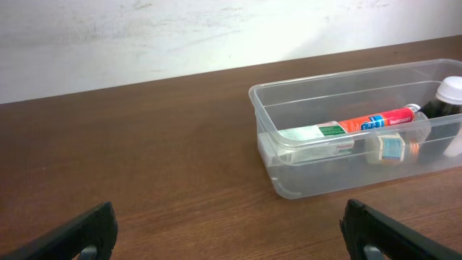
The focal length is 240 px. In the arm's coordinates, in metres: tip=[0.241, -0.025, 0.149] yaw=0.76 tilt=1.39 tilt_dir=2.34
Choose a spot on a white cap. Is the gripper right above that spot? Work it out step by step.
White cap: at (450, 89)
Where the gripper would land: below the image
Gap right in the image ≈ 0.243 m
Gap up in the image ≈ 0.182 m
Image right, in the arm's axes = (cos(yaw), sin(yaw)) = (cos(0.76), sin(0.76)) = (0.725, 0.689)
Image up, in the arm's axes = (-sin(yaw), cos(yaw)) = (-0.689, 0.725)
Move = gap right · image right + gap up · image up = 0.243 · (0.725, 0.689) + 0.182 · (-0.689, 0.725) = (0.051, 0.299) m
Goal = tip + move = (0.241, -0.025) + (0.051, 0.299) = (0.292, 0.274) m
Distance to move = √(0.051² + 0.299²) = 0.303 m
Lined up (within 0.02 m)? 0.303 ≥ 0.02, so no
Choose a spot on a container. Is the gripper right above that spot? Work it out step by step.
Container: at (313, 100)
Where the gripper would land: below the image
Gap right in the image ≈ 0.115 m
Gap up in the image ≈ 0.247 m
Image right, in the arm's axes = (cos(yaw), sin(yaw)) = (cos(0.76), sin(0.76)) = (0.725, 0.689)
Image up, in the arm's axes = (-sin(yaw), cos(yaw)) = (-0.689, 0.725)
Move = gap right · image right + gap up · image up = 0.115 · (0.725, 0.689) + 0.247 · (-0.689, 0.725) = (-0.087, 0.258) m
Goal = tip + move = (0.241, -0.025) + (-0.087, 0.258) = (0.154, 0.233) m
Distance to move = √((-0.087)² + 0.258²) = 0.272 m
Lined up (within 0.02 m)? 0.272 ≥ 0.02, so no
